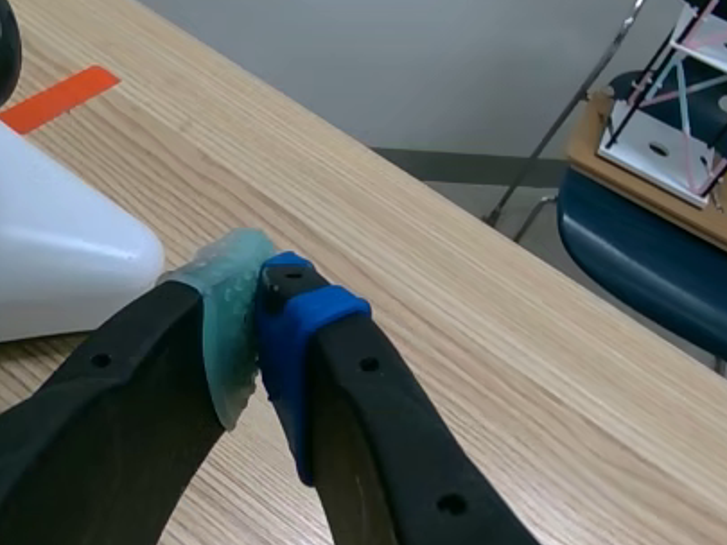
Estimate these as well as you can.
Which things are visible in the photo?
Gripper fingers, wooden tabletop, white object, orange strip, blue chair, grey wall

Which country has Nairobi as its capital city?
Kenya

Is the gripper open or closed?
Closed

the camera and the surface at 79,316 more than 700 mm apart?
no

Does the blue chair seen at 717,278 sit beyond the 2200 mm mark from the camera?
no

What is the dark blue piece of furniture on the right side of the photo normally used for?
Sitting on

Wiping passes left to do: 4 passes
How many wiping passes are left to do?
There are 4 passes left to do.

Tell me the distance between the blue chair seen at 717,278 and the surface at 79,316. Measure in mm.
approx. 823 mm

